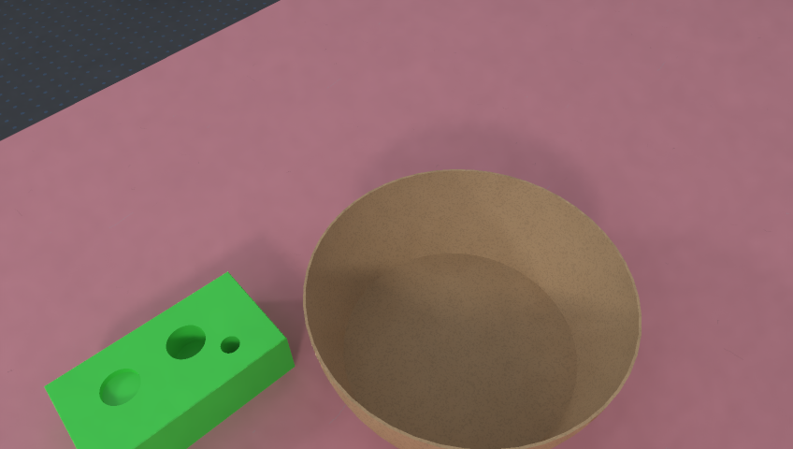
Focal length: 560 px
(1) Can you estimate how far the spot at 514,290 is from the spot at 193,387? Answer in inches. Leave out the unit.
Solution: 7.7
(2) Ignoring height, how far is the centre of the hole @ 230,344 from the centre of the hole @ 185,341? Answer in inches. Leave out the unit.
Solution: 1.0
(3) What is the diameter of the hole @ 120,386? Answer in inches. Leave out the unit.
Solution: 0.8
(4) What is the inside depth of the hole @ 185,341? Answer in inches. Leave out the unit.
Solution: 0.7
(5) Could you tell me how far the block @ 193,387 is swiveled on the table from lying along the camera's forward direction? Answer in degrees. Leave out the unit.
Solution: 48
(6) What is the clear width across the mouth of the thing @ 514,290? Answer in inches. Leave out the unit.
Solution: 6.5
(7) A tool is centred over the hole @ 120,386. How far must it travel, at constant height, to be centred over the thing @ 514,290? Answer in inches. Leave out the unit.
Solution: 7.1
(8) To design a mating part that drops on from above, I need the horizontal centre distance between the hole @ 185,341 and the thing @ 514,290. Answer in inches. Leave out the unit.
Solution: 5.9
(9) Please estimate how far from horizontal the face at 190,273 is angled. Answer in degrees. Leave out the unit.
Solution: 0
